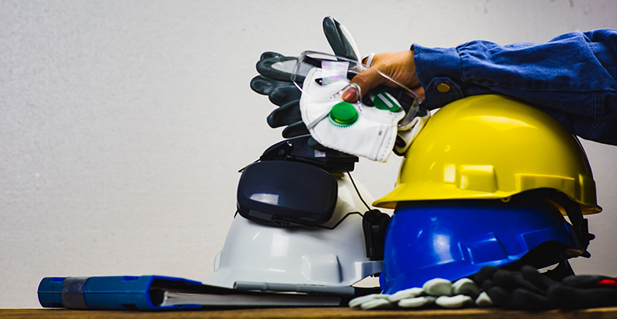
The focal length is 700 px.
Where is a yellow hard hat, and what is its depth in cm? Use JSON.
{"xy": [492, 155], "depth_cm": 84.5}
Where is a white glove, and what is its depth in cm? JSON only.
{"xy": [428, 297], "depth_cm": 73.5}
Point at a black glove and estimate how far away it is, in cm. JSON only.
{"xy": [286, 88], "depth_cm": 102.0}
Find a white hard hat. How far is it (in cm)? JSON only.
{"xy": [301, 249], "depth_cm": 93.4}
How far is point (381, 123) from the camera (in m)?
0.926
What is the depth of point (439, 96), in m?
0.941
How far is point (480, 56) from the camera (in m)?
0.903
